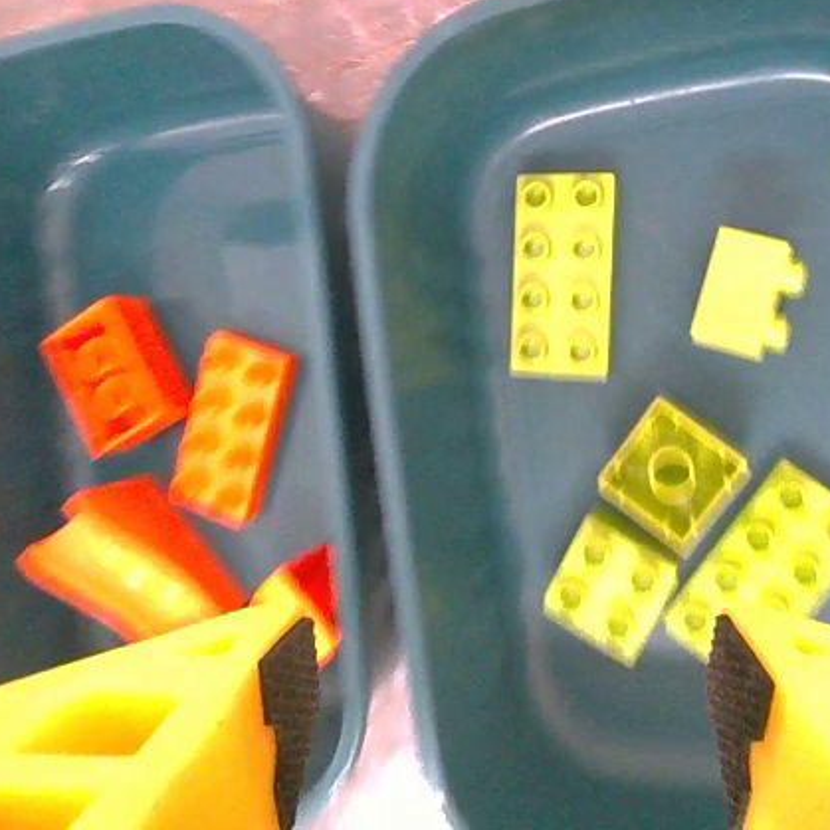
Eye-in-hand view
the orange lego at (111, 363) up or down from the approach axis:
Down
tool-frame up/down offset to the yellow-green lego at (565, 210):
Up 5 millimeters
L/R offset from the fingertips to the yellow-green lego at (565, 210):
Right 17 millimeters
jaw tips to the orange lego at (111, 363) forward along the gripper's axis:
177 millimeters
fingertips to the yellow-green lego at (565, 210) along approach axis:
168 millimeters
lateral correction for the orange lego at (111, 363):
Left 143 millimeters
